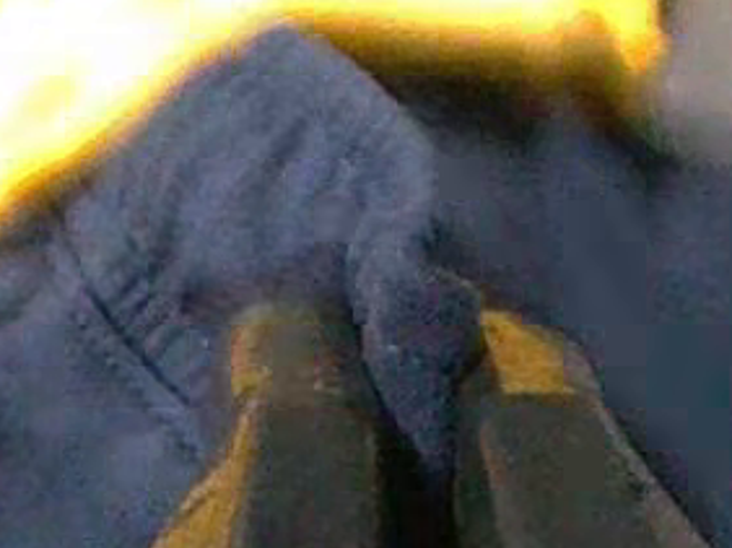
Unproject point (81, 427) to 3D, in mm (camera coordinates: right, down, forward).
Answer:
(-34, 18, 124)

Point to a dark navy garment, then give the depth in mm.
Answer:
[84,546], 115 mm

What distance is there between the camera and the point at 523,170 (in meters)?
0.181

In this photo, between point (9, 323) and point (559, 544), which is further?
point (9, 323)

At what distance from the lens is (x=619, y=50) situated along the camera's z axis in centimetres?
21.1

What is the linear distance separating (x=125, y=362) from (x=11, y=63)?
7.8 centimetres

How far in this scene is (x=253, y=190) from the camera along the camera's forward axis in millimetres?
121

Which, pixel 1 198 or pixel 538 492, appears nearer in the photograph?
pixel 538 492

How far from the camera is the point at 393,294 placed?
85 mm

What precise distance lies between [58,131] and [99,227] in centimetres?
3.2

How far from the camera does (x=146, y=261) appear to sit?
0.128 meters

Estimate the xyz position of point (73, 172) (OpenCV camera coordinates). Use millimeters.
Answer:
(-44, -15, 158)

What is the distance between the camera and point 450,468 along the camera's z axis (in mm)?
76

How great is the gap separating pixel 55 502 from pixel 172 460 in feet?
0.049

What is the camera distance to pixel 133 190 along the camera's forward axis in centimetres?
13.5

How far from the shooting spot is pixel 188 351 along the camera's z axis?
0.394ft

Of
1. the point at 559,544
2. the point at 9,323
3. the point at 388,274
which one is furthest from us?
the point at 9,323

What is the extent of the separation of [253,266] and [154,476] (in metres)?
0.026
